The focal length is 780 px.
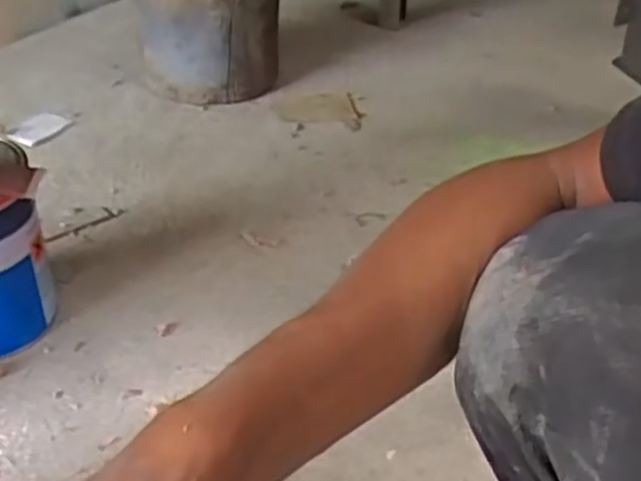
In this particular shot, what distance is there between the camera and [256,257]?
1.054 meters

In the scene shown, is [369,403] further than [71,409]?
No

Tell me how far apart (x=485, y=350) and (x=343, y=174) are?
94.9 centimetres

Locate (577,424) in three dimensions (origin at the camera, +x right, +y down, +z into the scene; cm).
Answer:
(8.4, 6.0, 25.9)

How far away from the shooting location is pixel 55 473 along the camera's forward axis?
2.433ft

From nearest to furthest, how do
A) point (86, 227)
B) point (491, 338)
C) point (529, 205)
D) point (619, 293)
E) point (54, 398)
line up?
point (619, 293) → point (491, 338) → point (529, 205) → point (54, 398) → point (86, 227)

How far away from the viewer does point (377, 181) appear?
1.238 metres

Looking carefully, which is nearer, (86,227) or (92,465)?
(92,465)

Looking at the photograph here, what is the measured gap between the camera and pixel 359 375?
10.97 inches

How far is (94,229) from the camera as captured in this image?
1.103m

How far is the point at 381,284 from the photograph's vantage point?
0.292 meters

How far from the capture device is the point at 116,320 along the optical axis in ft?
3.056

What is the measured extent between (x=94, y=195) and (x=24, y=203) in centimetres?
42.5

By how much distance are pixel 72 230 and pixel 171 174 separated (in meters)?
0.235

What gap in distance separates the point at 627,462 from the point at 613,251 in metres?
0.070

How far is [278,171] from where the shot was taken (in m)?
1.260

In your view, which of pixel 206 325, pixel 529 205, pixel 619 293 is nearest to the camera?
pixel 619 293

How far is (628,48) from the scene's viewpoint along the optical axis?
132.4cm

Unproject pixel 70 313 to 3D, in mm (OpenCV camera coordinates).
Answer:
(-304, 89, 922)

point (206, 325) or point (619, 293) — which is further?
point (206, 325)

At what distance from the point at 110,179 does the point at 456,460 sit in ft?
2.452

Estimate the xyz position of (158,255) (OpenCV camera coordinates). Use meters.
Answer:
(-0.223, 0.021, 1.050)

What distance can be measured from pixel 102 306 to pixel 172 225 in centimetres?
21.5
